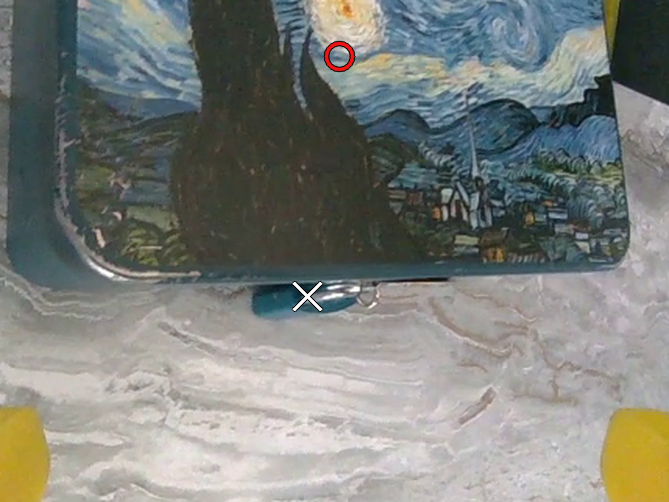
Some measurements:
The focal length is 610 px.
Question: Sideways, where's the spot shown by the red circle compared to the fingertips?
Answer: Right: 0.5 cm.

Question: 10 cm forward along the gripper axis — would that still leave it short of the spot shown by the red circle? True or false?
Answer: False.

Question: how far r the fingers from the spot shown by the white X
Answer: About 8.7 cm.

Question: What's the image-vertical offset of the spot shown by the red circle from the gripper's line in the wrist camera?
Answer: Up: 4.3 cm.

